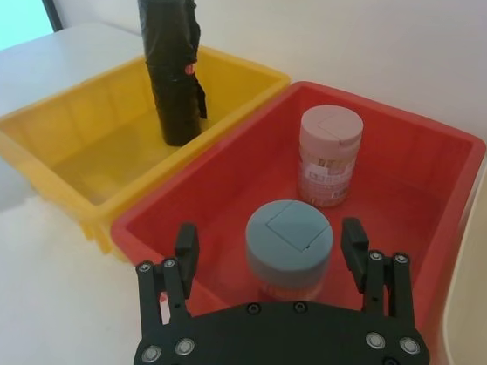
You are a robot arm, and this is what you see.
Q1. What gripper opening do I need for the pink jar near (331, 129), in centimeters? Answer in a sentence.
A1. The physical width of the pink jar near (331, 129) comes out to 4.4 centimetres.

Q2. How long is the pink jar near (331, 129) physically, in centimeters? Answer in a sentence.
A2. A ruler laid along the pink jar near (331, 129) would read about 9.0 centimetres.

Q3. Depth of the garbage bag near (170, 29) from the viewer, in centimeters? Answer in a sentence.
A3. The image puts the garbage bag near (170, 29) at a depth of 29.4 centimetres.

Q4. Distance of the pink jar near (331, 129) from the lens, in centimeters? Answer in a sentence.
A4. The range from the camera to the pink jar near (331, 129) is 26.9 centimetres.

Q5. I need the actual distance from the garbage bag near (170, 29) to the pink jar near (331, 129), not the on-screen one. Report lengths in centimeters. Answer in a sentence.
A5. The Euclidean distance from the garbage bag near (170, 29) to the pink jar near (331, 129) measures 16.1 centimetres.

